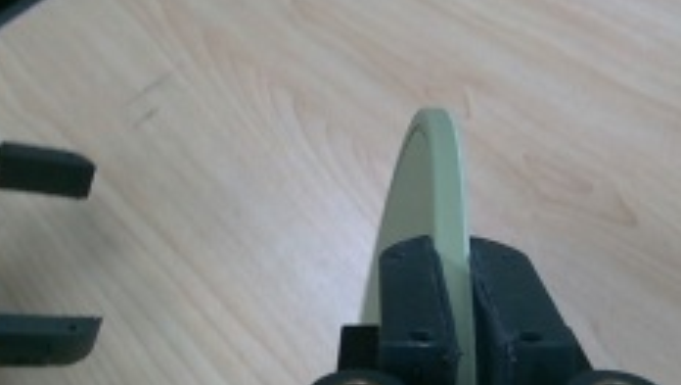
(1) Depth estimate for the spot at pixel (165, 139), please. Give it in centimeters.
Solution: Measured from the camera, the spot at pixel (165, 139) is 37.2 centimeters away.
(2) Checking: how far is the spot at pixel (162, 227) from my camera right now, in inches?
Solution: Looking through the camera, the spot at pixel (162, 227) is about 13.1 inches away.
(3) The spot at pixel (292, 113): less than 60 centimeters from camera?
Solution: Yes
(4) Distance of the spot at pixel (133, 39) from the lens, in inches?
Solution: The spot at pixel (133, 39) lies at roughly 17.1 inches from the camera.
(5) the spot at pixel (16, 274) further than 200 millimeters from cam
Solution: Yes
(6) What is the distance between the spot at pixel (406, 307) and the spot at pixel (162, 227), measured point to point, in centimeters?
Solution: The segment joining the spot at pixel (406, 307) and the spot at pixel (162, 227) has a length of 26.8 centimeters.
